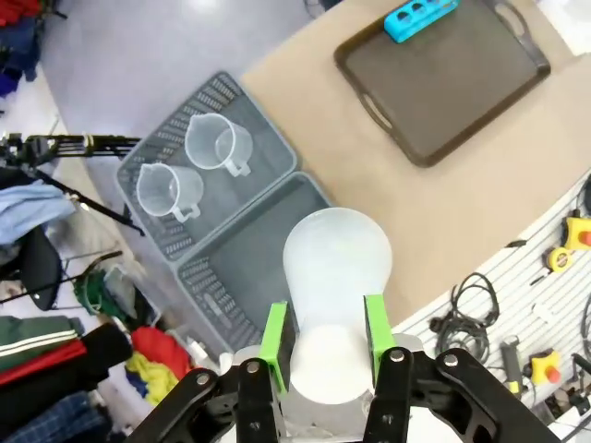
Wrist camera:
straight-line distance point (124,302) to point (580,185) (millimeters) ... 2019
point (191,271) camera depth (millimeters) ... 624
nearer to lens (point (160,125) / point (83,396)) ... point (160,125)
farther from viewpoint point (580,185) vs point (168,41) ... point (168,41)
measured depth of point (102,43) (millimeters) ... 1672
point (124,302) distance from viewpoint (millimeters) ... 1634
